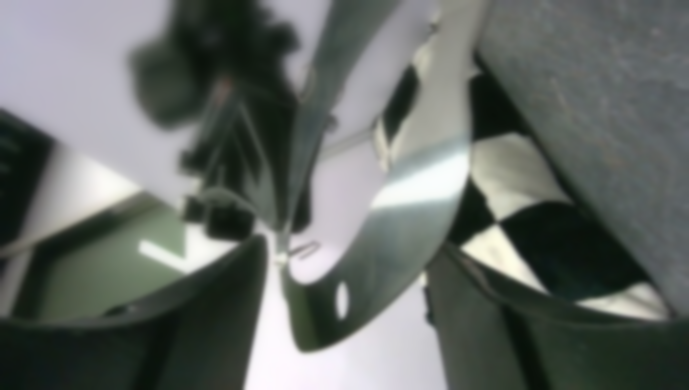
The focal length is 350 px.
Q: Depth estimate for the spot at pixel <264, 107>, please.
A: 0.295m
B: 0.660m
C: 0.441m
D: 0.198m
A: D: 0.198m
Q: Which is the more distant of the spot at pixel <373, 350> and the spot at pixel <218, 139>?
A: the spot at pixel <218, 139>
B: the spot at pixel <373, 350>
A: B: the spot at pixel <373, 350>
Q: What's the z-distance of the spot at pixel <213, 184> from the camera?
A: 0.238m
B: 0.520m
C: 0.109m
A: A: 0.238m
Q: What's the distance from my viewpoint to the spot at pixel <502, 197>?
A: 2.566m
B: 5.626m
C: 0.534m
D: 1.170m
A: C: 0.534m
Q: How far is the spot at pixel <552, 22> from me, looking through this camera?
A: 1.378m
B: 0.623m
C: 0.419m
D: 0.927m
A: C: 0.419m
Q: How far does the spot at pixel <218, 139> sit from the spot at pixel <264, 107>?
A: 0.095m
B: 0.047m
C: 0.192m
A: B: 0.047m
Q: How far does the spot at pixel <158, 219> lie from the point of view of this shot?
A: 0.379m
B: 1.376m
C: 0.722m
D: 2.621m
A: B: 1.376m
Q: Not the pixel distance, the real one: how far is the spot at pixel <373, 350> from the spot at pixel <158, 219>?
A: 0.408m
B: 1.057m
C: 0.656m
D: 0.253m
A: B: 1.057m
